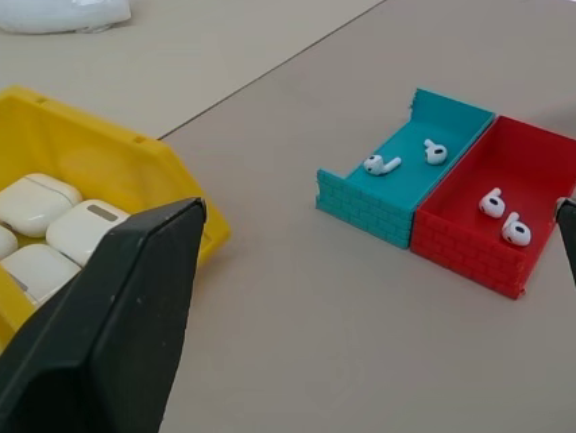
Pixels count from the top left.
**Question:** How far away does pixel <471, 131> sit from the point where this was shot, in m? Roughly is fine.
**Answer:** Pixel <471, 131> sits about 0.41 meters away.

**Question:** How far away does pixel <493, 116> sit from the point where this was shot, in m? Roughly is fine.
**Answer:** Pixel <493, 116> sits about 0.38 meters away.

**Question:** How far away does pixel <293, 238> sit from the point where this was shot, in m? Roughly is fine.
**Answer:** Pixel <293, 238> sits about 0.34 meters away.

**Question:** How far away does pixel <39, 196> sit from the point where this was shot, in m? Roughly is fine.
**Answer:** Pixel <39, 196> sits about 0.34 meters away.

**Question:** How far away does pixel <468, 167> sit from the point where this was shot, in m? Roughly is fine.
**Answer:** Pixel <468, 167> sits about 0.37 meters away.

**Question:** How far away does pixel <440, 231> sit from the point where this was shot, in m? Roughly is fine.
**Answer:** Pixel <440, 231> sits about 0.30 meters away.

